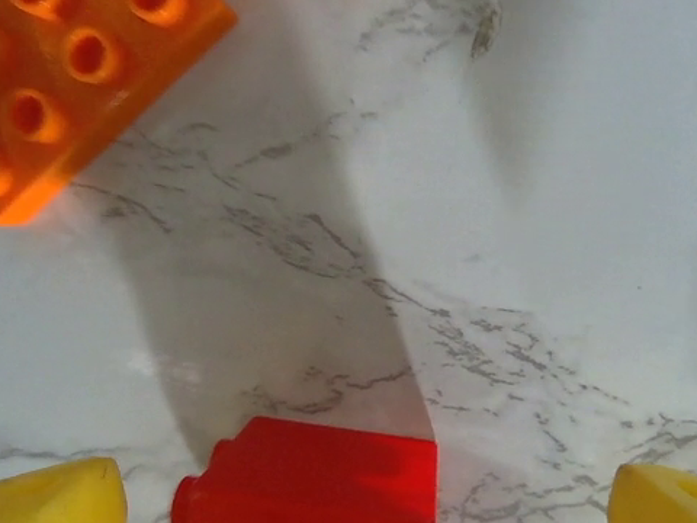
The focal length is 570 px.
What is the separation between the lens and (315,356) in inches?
4.53

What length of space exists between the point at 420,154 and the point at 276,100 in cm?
3.0

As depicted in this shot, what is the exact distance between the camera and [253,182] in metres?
0.11

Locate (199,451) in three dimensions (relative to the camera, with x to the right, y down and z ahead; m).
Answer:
(-0.031, 0.040, 0.121)

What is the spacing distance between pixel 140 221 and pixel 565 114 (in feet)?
0.28

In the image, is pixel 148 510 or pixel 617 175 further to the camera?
pixel 148 510

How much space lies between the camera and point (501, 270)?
0.353 feet

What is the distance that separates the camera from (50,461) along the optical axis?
0.417 ft

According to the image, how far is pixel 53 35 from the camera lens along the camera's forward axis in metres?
0.10

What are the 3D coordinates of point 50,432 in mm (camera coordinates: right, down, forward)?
(-66, 38, 127)

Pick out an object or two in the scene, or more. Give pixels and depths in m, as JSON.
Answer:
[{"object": "red brick", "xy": [307, 515], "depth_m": 0.087}, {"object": "worktop", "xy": [597, 209], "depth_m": 0.104}]

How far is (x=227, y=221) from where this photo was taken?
0.379ft

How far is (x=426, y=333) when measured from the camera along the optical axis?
0.11 m

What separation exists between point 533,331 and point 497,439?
2.2 cm

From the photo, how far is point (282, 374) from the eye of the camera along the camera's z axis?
116 millimetres

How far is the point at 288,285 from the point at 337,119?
0.111 ft
